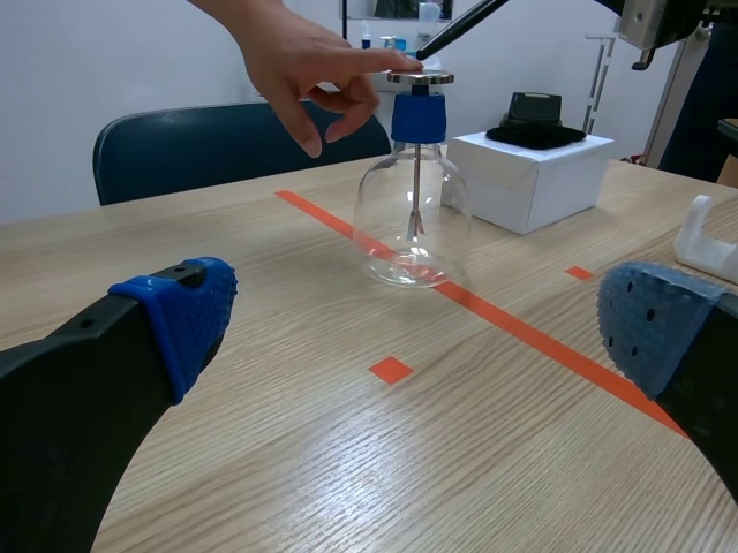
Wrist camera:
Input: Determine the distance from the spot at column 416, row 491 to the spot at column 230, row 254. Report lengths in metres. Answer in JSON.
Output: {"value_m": 0.279}
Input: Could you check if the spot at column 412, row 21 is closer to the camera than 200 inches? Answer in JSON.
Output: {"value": true}
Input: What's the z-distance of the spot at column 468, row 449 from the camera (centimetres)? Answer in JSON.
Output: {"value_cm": 23.6}
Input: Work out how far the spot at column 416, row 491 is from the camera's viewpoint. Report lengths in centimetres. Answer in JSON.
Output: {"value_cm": 21.5}
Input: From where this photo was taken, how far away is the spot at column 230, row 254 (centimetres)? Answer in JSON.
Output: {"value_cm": 41.2}
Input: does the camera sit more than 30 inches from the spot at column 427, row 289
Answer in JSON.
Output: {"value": false}
